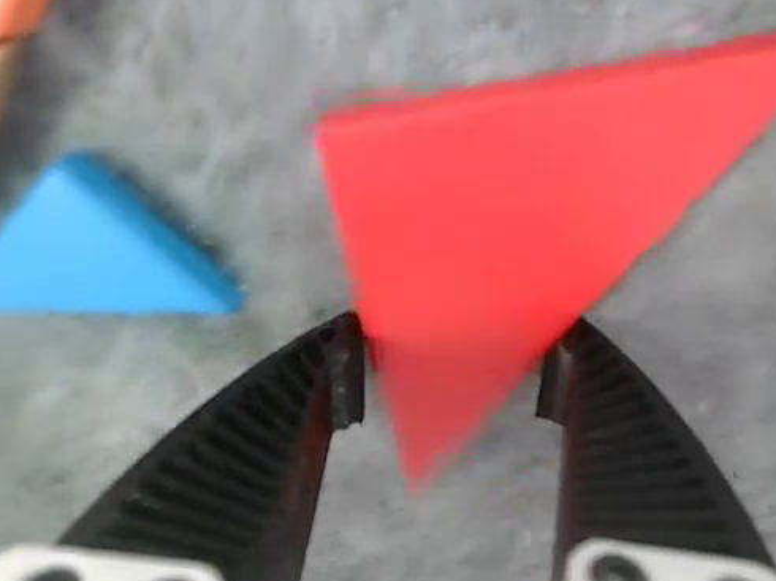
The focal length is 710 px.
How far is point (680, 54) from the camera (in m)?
0.099
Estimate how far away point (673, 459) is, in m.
0.090
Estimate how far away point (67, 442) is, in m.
0.140
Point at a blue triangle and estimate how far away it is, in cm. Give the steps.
Pixel: (81, 247)
Edges: (92, 155), (92, 312)
Size in the image = 312 - 155 = 157 px
Actual size: about 2.5 cm
Distance = focal length * actual size / size in the image = 710 * 2.5 / 157 = 11.3 cm
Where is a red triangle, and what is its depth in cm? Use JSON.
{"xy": [493, 205], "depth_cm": 10.6}
